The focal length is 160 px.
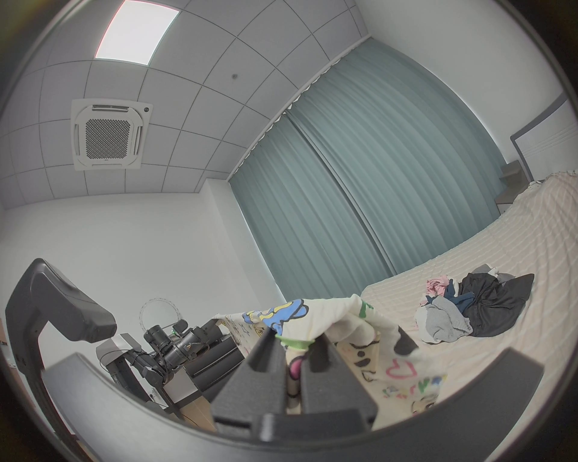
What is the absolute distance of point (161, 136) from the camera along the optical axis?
4.484 feet

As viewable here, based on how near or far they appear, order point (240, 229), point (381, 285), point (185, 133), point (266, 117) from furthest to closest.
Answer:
point (240, 229) → point (266, 117) → point (185, 133) → point (381, 285)

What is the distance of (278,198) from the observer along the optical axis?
2.196 metres

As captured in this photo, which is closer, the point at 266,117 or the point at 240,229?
the point at 266,117

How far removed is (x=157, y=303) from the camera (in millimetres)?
1412

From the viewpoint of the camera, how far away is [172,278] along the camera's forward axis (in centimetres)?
169.6

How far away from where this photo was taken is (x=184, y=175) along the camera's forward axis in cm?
213.3

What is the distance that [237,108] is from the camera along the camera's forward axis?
1596 mm

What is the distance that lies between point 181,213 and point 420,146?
3.294 meters

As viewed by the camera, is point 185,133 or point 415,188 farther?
point 185,133

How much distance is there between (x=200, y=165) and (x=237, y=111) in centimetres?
101.7

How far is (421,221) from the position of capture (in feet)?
4.048

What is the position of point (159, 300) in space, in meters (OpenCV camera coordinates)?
(-1.556, 0.831, 1.451)

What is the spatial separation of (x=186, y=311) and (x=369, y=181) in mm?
2629

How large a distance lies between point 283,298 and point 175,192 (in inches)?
101.76

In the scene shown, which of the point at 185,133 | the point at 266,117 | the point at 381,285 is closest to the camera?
the point at 381,285

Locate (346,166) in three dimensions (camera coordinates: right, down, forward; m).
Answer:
(0.641, -0.716, 1.593)

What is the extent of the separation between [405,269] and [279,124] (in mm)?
2483

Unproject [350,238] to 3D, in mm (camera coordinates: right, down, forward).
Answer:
(702, 81, 1691)

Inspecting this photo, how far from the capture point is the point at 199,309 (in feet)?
5.729

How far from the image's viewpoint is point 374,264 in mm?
1564

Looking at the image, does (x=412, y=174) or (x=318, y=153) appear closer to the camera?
(x=412, y=174)

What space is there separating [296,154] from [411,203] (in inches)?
58.53
